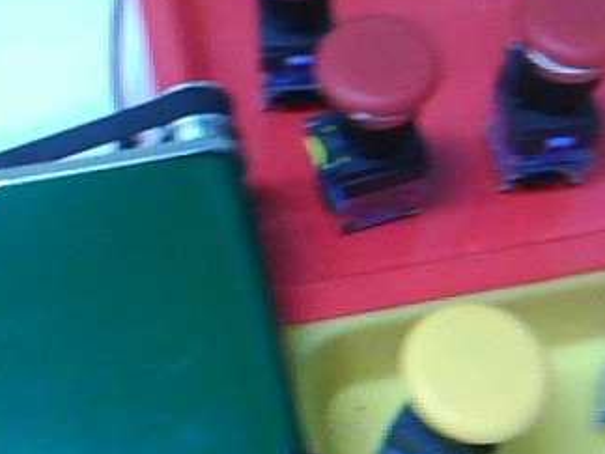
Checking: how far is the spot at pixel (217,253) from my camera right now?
About 259 mm.

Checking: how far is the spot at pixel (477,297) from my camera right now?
About 298 mm.

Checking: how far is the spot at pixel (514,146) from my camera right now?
About 327 mm.

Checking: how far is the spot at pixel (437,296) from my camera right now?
About 295 mm.

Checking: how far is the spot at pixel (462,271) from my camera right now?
About 301 mm.

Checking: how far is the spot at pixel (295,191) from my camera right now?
About 348 mm.

